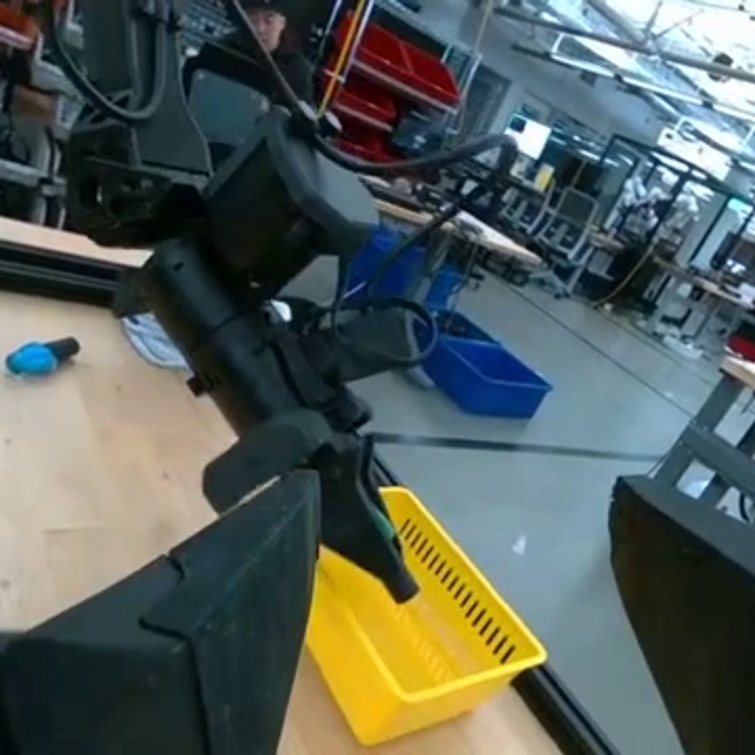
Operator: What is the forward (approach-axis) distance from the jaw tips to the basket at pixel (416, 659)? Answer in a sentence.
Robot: The along-axis distance from the fingertips to the basket at pixel (416, 659) works out to 23 centimeters.
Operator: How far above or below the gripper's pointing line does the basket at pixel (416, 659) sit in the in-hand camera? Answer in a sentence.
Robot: In the end effector frame, the vertical misalignment between the approach axis and the basket at pixel (416, 659) is 25 centimeters down.
